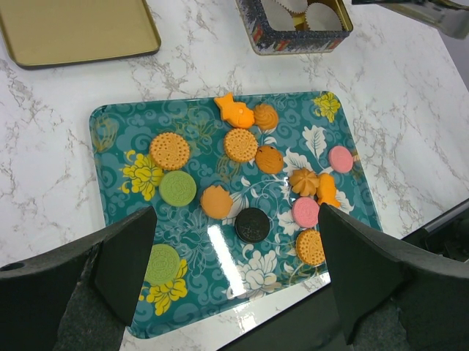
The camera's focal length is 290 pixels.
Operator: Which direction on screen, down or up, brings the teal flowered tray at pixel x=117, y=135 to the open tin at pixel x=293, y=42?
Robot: Up
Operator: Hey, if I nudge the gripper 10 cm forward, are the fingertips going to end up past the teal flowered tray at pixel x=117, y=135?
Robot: No
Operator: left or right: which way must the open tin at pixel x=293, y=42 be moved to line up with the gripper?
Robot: Left
